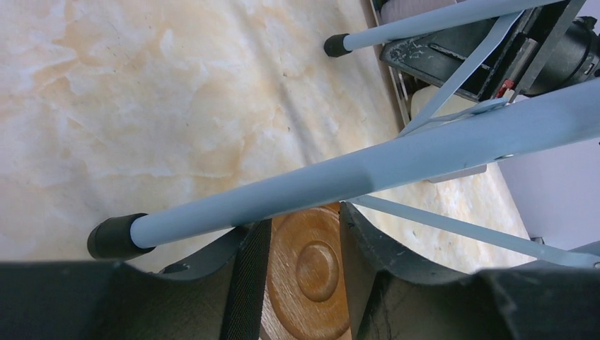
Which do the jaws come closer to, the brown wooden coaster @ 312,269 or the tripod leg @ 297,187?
Comparing distances from the fingertips to the brown wooden coaster @ 312,269 and to the tripod leg @ 297,187, the shorter one belongs to the tripod leg.
